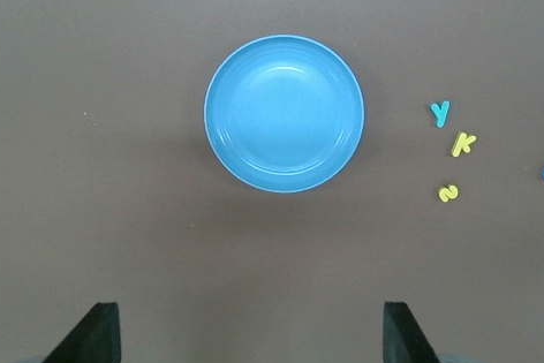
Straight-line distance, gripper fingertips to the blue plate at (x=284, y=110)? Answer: 41.7 cm
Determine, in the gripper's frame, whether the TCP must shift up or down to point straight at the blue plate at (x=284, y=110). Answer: up
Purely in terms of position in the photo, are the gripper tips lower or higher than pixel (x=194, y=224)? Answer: lower
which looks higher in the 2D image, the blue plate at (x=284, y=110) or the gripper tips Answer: the blue plate at (x=284, y=110)
